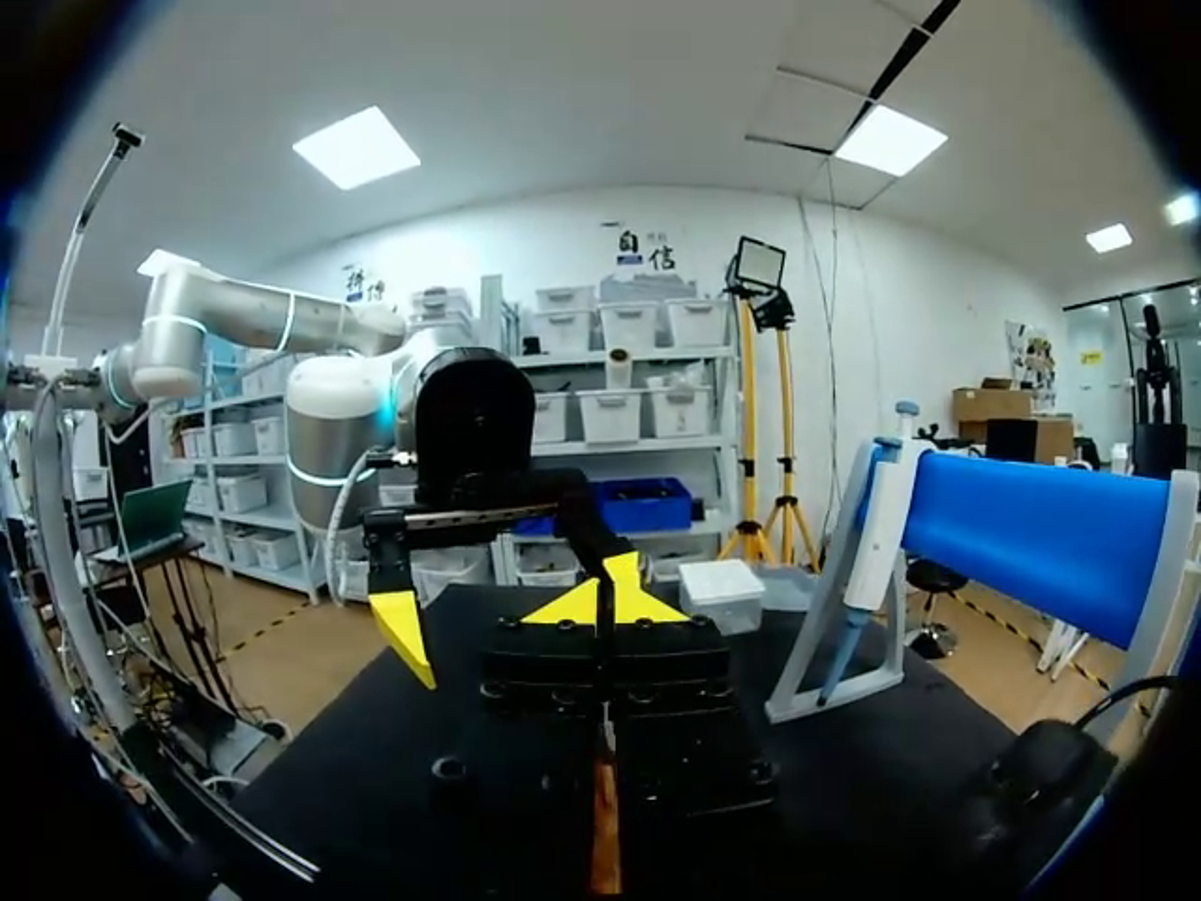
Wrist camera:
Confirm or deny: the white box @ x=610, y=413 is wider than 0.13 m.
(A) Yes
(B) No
(A) Yes
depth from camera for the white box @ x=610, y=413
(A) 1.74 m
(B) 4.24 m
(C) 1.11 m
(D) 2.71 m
(A) 1.74 m
